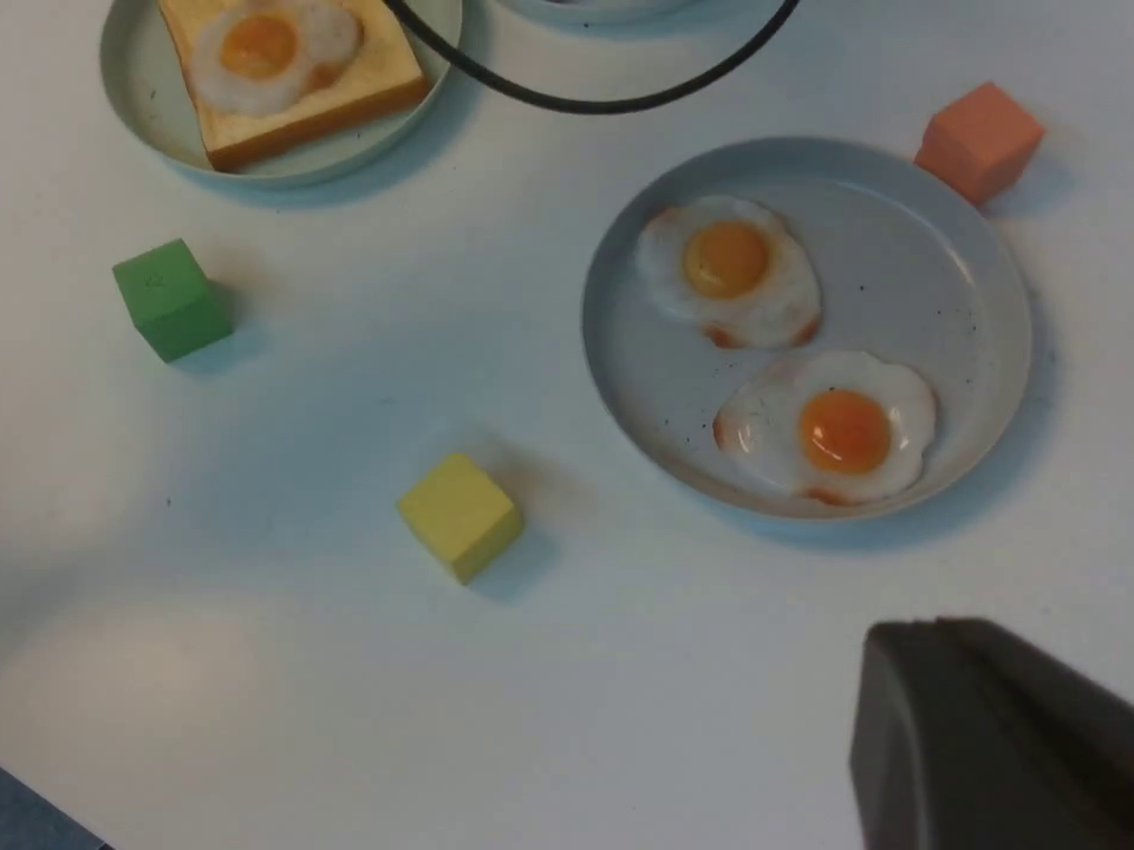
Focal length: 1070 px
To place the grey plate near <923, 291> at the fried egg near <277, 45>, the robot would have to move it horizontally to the left in the image.
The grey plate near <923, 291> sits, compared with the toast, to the right in the photo.
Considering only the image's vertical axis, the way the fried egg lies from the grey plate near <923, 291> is up.
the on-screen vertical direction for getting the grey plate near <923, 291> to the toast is up
